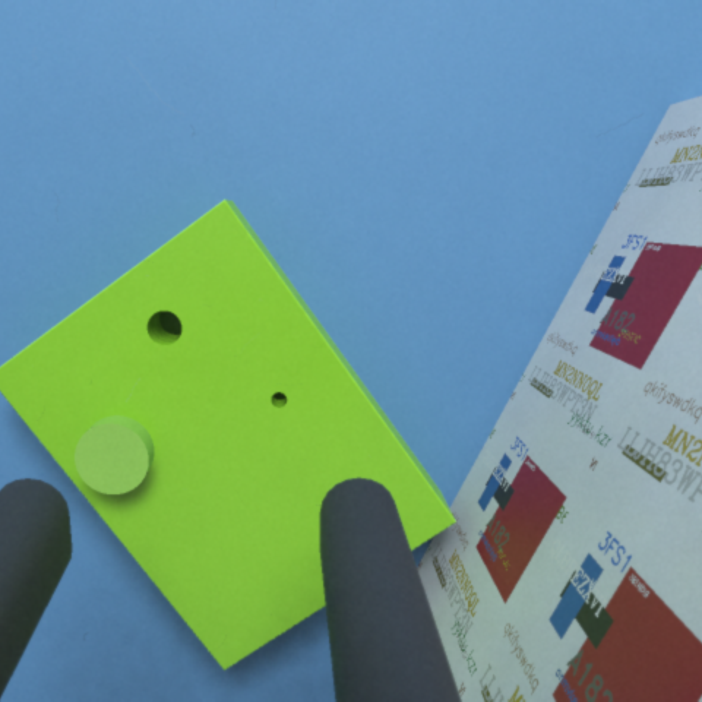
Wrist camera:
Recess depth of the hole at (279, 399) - 8 mm
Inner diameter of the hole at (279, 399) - 4 mm
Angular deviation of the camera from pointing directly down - 11°
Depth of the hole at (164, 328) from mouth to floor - 17 mm
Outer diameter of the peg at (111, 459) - 19 mm
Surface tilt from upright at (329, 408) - 90°
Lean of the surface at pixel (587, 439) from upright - 0°
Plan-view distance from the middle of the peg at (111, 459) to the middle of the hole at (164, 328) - 36 mm
